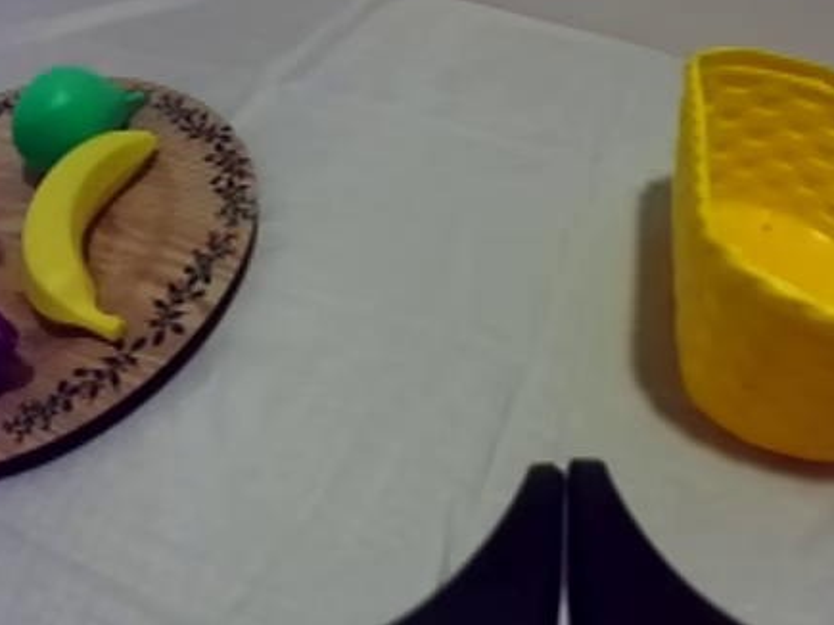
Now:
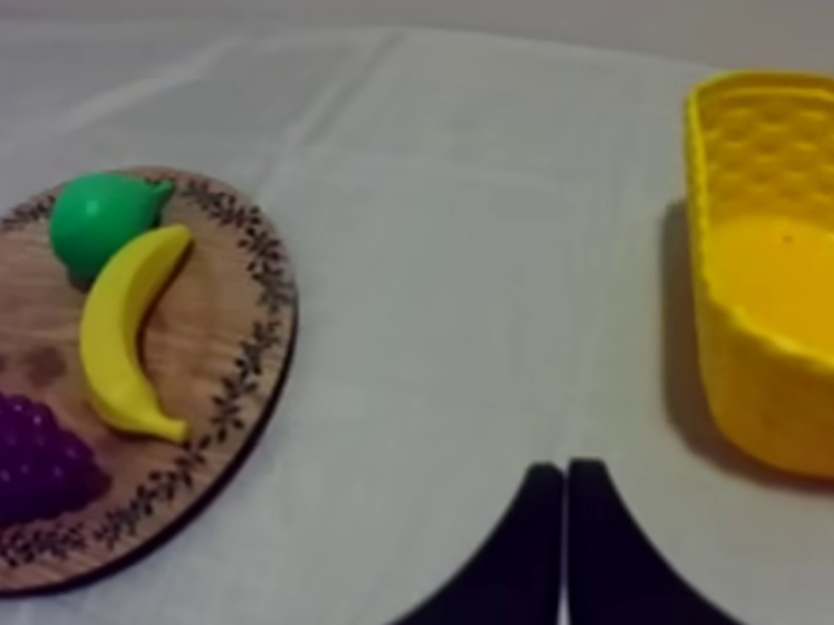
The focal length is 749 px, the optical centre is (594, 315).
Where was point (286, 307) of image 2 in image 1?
[246, 222]
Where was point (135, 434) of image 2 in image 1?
[66, 326]
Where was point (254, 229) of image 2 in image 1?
[223, 145]
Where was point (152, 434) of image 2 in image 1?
[84, 328]
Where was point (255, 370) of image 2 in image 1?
[205, 279]
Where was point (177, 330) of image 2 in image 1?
[127, 234]
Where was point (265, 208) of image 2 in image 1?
[237, 128]
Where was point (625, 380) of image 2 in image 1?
[594, 338]
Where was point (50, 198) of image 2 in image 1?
[17, 96]
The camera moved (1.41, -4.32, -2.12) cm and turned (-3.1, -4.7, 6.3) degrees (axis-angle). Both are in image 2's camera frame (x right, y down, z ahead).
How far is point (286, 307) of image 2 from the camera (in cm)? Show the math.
Same point in image 1: (246, 222)
Lens distortion: too large to triangulate
Depth ≈ 37.4 cm
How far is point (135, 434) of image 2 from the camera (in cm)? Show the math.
Same point in image 1: (66, 326)
Lens distortion: too large to triangulate
Depth ≈ 31.8 cm
